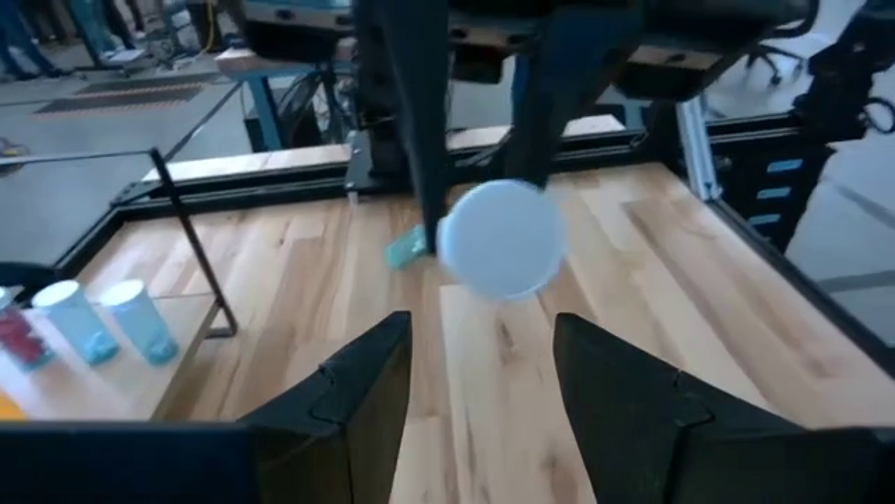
Q: If the gripper were to line up with the reddish bottle, would it shift left or right?
A: left
Q: To center the gripper's aim on the reddish bottle, which vertical direction in the camera picture?
A: down
Q: How far does the reddish bottle lie from the point of view of this shot? A rough figure will do.
A: 32 centimeters
